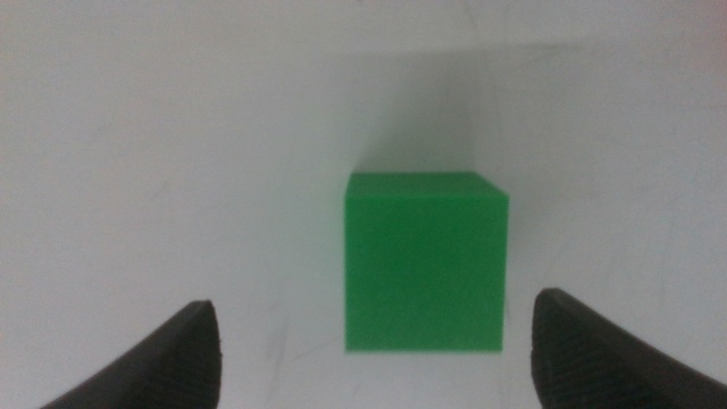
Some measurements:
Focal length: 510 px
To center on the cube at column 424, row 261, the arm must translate right.
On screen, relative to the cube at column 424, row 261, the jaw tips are lower.
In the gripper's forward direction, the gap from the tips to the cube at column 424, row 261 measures 37 millimetres.
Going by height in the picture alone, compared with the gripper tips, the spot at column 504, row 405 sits lower.
